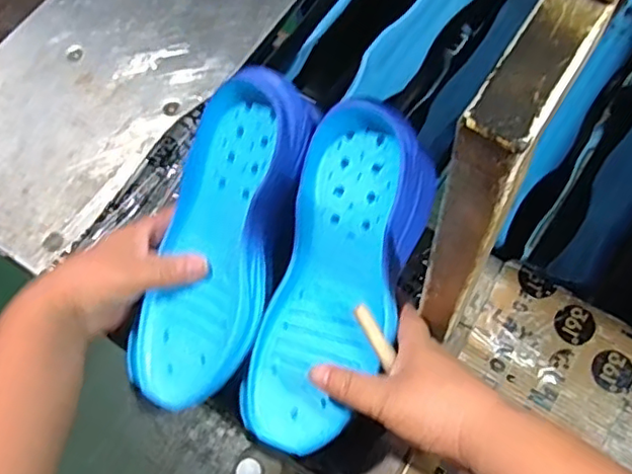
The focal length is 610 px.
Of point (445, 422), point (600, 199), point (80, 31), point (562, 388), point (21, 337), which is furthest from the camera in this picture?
point (80, 31)

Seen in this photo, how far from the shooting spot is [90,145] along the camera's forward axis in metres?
0.611

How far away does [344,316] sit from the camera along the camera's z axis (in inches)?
16.94

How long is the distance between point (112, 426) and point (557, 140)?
93.9cm

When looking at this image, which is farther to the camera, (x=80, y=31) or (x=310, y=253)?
(x=80, y=31)

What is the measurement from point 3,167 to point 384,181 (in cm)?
40.0

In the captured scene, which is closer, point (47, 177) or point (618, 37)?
point (47, 177)

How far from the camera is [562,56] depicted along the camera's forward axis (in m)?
0.214

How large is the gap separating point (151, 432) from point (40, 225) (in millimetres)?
697

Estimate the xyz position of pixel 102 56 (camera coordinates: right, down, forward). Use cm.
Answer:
(-22.3, -18.9, 65.3)

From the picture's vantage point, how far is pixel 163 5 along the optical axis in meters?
0.670

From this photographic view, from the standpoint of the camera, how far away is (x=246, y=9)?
66.0 centimetres

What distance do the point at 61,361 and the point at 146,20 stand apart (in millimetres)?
394

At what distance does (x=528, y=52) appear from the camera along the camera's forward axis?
0.217 m

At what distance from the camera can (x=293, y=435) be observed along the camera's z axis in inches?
16.38

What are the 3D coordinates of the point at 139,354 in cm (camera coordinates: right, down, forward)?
(-12.9, 8.6, 45.6)

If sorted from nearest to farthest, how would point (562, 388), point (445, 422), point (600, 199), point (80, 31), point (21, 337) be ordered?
point (445, 422), point (21, 337), point (562, 388), point (600, 199), point (80, 31)

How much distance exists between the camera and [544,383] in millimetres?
489

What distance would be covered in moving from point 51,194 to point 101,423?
697 mm

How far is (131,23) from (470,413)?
0.545 metres

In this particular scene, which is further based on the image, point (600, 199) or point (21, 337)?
point (600, 199)

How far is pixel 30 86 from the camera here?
2.124 feet

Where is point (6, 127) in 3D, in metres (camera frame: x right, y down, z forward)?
(-0.310, -0.110, 0.630)
